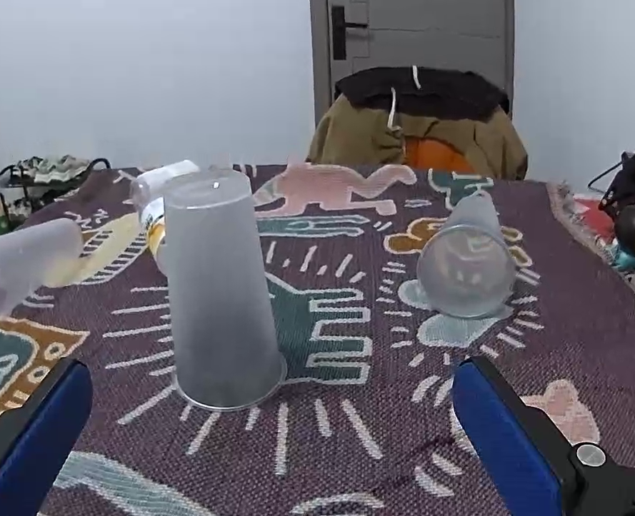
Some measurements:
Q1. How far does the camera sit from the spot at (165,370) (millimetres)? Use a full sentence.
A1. The camera is separated from the spot at (165,370) by 325 mm.

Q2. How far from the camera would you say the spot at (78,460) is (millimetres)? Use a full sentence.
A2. In camera coordinates, the spot at (78,460) has a depth of 237 mm.

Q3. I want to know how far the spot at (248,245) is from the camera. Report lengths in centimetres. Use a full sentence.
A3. Along the camera's viewing axis, the spot at (248,245) is 26.3 cm out.

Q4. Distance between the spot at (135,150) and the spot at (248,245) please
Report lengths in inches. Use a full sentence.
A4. A string stretched from the spot at (135,150) to the spot at (248,245) would measure 77.4 in.

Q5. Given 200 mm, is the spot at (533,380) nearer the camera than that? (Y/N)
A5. N.

